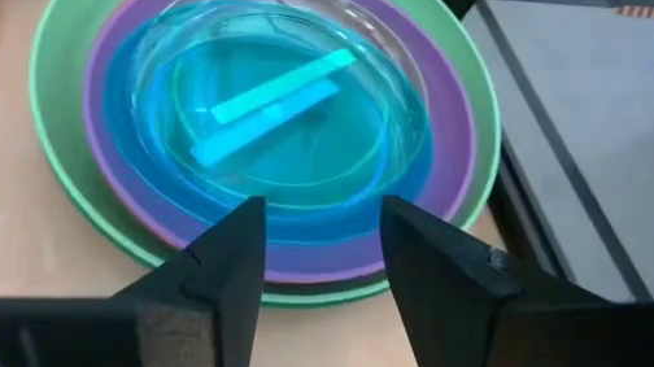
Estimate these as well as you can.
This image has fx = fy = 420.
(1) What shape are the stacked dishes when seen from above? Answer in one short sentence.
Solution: The stacked dishes are round.
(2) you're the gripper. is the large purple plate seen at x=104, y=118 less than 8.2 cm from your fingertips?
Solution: No.
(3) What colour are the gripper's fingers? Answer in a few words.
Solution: They are black.
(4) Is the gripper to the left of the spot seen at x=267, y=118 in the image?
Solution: No.
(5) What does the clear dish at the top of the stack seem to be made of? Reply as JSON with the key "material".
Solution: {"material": "clear plastic or glass"}
